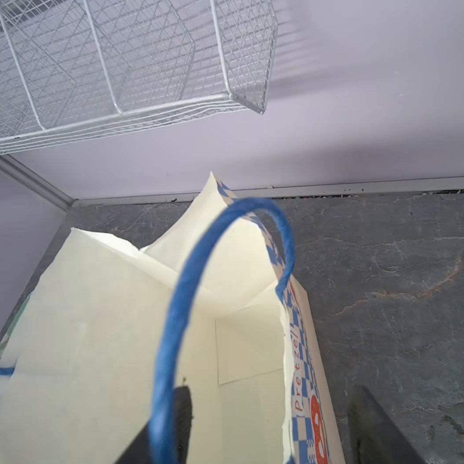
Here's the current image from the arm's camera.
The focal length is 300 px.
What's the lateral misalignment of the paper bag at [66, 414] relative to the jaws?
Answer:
Left by 15.4 centimeters
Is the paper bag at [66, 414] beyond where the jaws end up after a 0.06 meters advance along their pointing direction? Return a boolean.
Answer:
True
